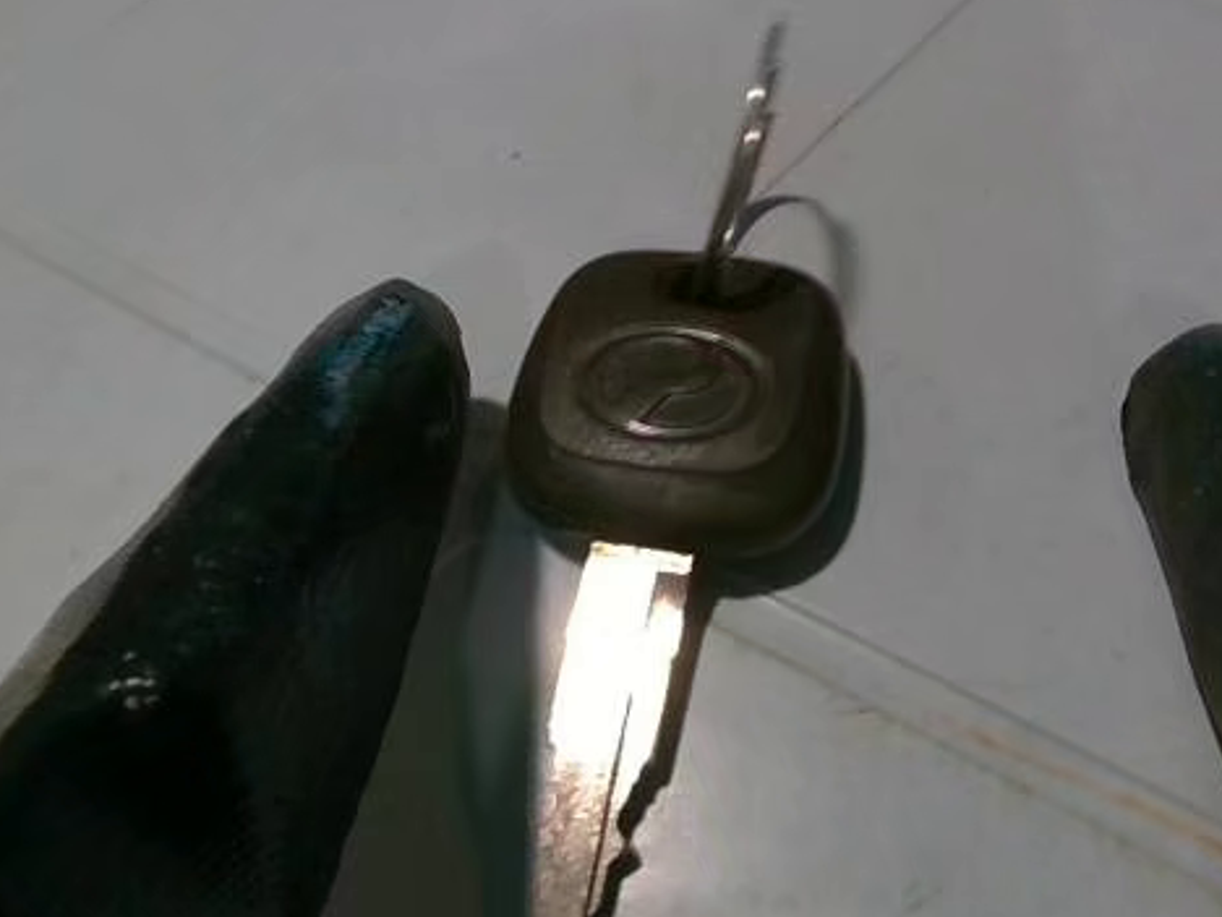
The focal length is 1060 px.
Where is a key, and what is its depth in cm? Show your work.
Position in the image: (677, 419)
Endpoints: (510, 419), (770, 551)
Size in pixels = √((770 - 510)² + (551 - 419)²) = 292 px
True size ≈ 2.7 cm
Distance from the camera = focal length · true size / size in pixels = 1060 · 2.7 / 292 = 9.8 cm
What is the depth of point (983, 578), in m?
0.10
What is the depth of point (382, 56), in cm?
15.0
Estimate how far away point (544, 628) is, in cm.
9.5
